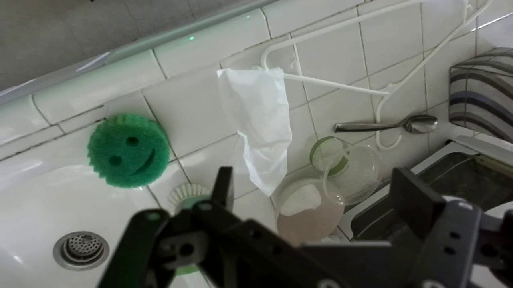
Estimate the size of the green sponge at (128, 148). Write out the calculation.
Actual span ≈ 9.8 cm
Opposite edges: (128, 114), (128, 187)
Apparent span = 187 - 114 = 73 px
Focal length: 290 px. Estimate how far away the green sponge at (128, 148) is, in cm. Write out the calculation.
Depth = focal length · actual span / apparent span = 290 · 9.8 / 73 = 38.9 cm
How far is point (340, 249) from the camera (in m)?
0.094
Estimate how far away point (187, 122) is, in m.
0.423
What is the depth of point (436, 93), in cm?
53.7
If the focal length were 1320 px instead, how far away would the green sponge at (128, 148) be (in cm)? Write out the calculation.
Depth = focal length · actual span / apparent span = 1320 · 9.8 / 73 = 177.2 cm
